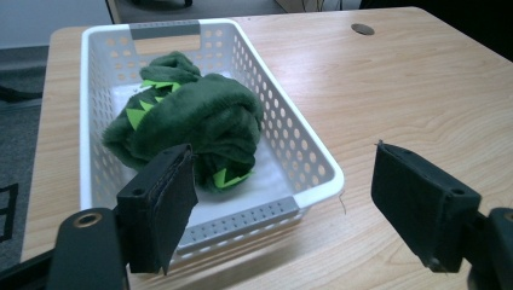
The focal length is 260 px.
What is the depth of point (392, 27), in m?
0.559
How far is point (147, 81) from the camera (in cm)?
24.4
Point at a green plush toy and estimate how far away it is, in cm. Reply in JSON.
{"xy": [195, 110], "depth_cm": 18.9}
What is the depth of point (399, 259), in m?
0.236
